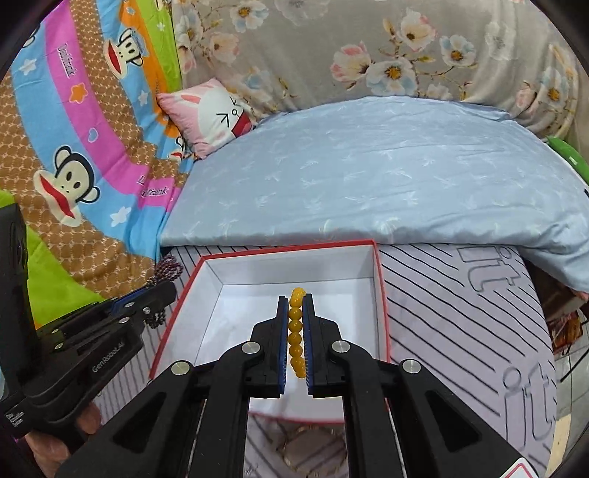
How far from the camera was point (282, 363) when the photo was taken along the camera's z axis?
0.229ft

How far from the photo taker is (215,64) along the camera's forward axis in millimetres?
753

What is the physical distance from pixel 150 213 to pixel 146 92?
496 mm

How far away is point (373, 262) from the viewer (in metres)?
0.259

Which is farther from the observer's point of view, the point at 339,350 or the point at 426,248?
the point at 426,248

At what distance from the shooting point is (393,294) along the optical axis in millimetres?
251

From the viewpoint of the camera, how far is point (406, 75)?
656mm

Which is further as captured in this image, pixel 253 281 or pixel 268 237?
pixel 268 237

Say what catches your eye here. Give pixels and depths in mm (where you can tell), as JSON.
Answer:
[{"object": "striped bed cover", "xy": [460, 330], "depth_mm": 189}, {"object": "yellow bead bracelet", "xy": [296, 330]}]

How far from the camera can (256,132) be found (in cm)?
84.1

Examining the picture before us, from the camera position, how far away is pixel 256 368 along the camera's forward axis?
6.7cm

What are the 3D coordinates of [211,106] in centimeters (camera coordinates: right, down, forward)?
(-34.1, -57.0, 74.4)

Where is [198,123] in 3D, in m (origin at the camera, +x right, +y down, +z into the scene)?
(-0.372, -0.478, 0.727)

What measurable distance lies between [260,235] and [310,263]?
0.356 ft

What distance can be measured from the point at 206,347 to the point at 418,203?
0.364 metres

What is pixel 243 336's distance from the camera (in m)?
0.261

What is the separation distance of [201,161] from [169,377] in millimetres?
846
